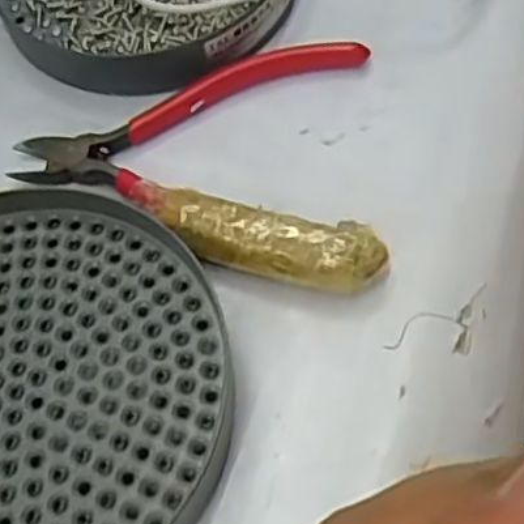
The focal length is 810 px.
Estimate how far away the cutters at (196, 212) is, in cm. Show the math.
Opposite edges: (14, 147), (387, 262)
True size ≈ 12.1 cm
Size in pixels = √((387 − 14)² + (262 − 147)²) = 390 px
Distance = focal length × true size / size in pixels = 810 × 12.1 / 390 = 25.1 cm
